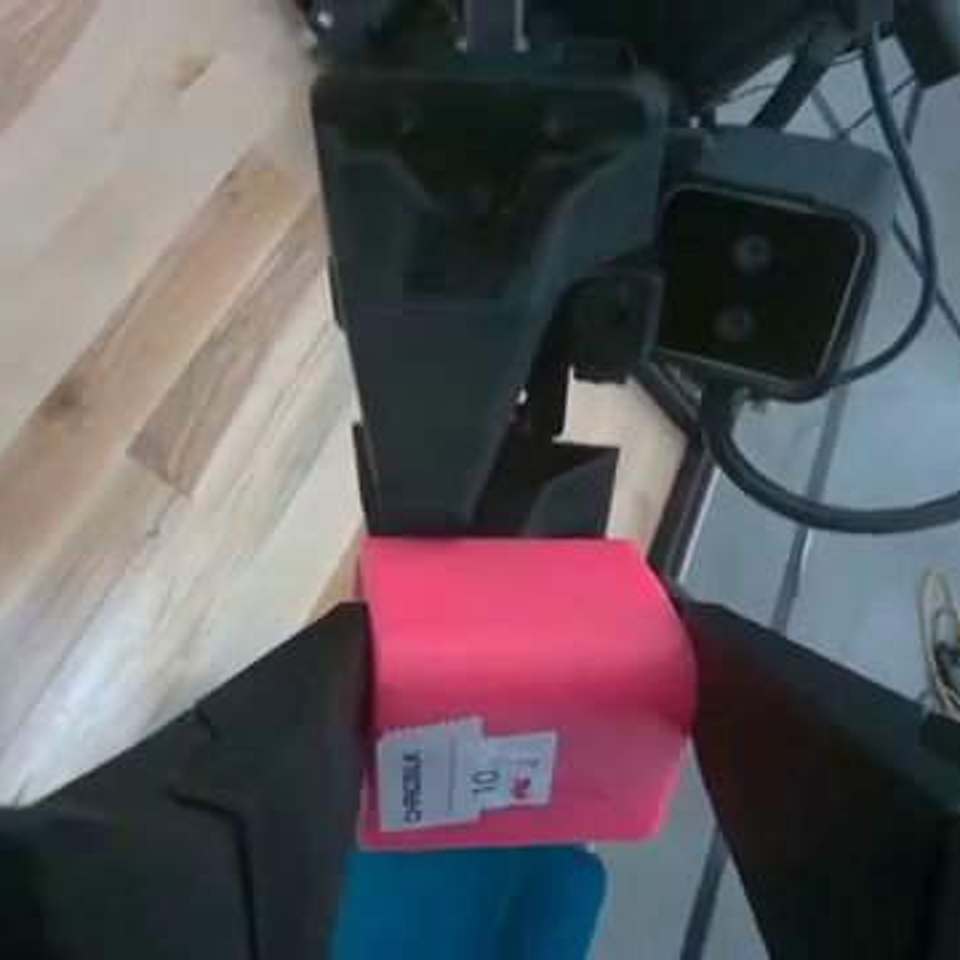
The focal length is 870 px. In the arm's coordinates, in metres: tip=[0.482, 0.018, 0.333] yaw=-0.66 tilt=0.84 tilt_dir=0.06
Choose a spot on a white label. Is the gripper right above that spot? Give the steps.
White label: at (412, 750)
Spot straight below the gripper: (532, 635)
Gap right in the picture ≈ -0.016 m
Gap up in the picture ≈ -0.014 m
Picture right, in the arm's axes = (cos(yaw), sin(yaw)) = (cos(-0.66), sin(-0.66)) = (0.790, -0.613)
Picture up, in the arm's axes = (-sin(yaw), cos(yaw)) = (0.613, 0.790)
Move = gap right * picture right + gap up * picture up = -0.016 * (0.790, -0.613) + (-0.014) * (0.613, 0.790) = (-0.021, -0.001) m
Goal = tip + move = (0.482, 0.018) + (-0.021, -0.001) = (0.461, 0.017) m
Distance to move = sqrt((-0.021)^2 + (-0.001)^2) = 0.021 m
Lined up (within 0.02 m)? 0.021 >= 0.02, so no
